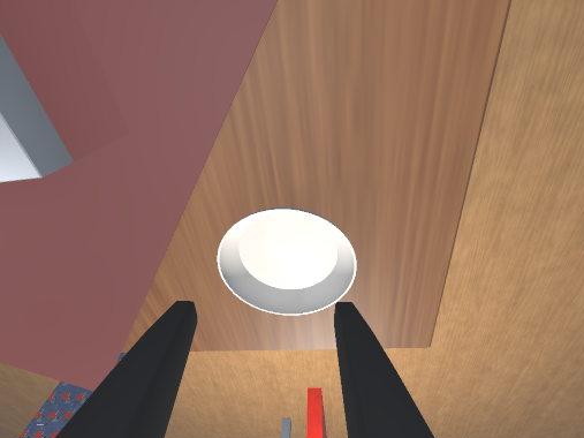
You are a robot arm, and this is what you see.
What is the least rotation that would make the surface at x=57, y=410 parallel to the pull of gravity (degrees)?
approximately 0°
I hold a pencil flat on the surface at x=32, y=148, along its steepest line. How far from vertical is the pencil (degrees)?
approximately 0°
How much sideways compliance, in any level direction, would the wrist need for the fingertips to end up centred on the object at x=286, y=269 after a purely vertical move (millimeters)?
approximately 7 mm
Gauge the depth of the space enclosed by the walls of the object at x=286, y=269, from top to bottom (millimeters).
approximately 12 mm
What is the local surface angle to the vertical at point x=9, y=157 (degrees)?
approximately 90°
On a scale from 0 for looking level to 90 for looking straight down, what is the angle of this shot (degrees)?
approximately 58°
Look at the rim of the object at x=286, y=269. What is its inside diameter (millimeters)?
approximately 67 mm
